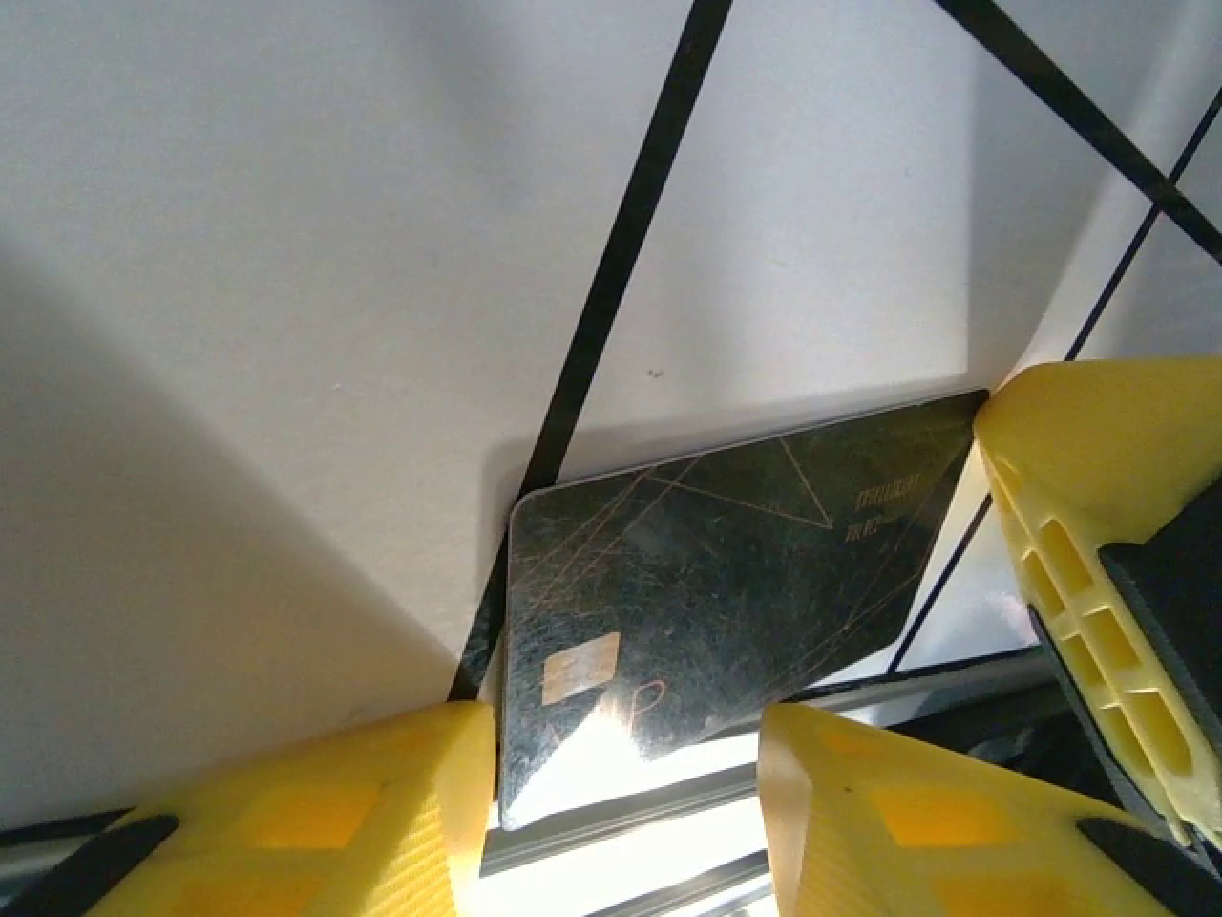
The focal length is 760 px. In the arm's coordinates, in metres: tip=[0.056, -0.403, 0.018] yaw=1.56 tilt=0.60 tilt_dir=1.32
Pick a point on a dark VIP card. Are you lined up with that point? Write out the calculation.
Dark VIP card: pixel (684, 591)
Going straight down, the gripper lands at: (585, 694)
Offset right in the image ≈ 0.016 m
Offset up in the image ≈ 0.010 m
Image right, in the arm's axes = (cos(yaw), sin(yaw)) = (cos(1.56), sin(1.56)) = (0.011, 1.000)
Image up, in the arm's axes = (-sin(yaw), cos(yaw)) = (-1.000, 0.011)
Move = offset right × image right + offset up × image up = 0.016 × (0.011, 1.000) + 0.010 × (-1.000, 0.011) = (-0.010, 0.016) m
Goal = tip + move = (0.056, -0.403) + (-0.010, 0.016) = (0.046, -0.387) m
Length of the move = √((-0.010)² + 0.016²) = 0.019 m
Lined up (within 0.02 m)? 0.019 < 0.02, so yes
